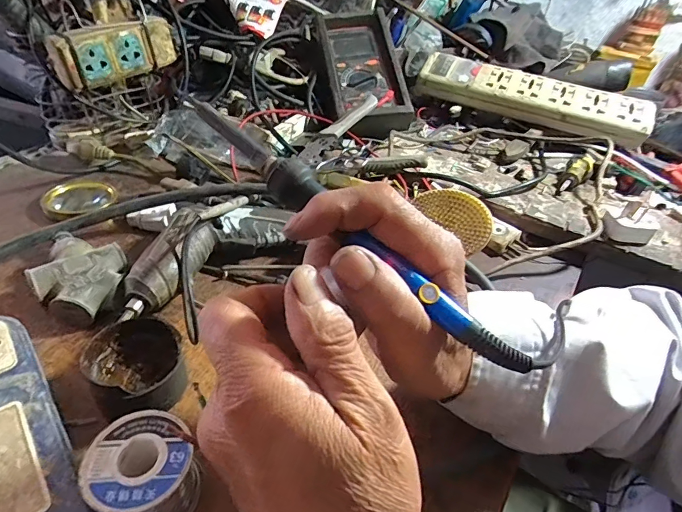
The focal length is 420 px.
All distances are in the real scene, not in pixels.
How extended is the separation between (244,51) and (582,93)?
1.637 feet

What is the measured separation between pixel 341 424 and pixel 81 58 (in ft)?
1.608

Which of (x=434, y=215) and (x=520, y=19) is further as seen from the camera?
(x=520, y=19)

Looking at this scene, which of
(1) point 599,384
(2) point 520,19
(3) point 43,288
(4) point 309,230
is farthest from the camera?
(2) point 520,19

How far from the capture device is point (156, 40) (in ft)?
1.655

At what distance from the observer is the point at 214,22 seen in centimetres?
64.0

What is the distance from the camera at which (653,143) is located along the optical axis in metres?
0.630

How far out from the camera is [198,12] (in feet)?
2.119

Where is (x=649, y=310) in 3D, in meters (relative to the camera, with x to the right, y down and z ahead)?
(0.236, 0.042, 0.319)

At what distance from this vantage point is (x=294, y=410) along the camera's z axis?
0.145 meters

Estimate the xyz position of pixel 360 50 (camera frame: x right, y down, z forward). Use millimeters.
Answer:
(30, -321, 651)

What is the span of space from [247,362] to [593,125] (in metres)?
0.639

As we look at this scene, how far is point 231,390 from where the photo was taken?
0.150 m

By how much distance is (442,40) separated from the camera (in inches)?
31.22

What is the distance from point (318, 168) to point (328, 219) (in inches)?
12.70

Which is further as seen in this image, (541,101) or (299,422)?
(541,101)

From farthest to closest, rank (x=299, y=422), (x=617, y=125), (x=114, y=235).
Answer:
(x=617, y=125) > (x=114, y=235) > (x=299, y=422)

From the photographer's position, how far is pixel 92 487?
200 millimetres

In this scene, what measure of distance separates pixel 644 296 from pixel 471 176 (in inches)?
10.37

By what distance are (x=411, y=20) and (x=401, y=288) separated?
28.35 inches

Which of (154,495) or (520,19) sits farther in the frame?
(520,19)

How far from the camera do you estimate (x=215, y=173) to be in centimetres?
49.9

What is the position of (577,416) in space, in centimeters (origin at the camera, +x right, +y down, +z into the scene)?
(14.4, 9.8, 25.4)
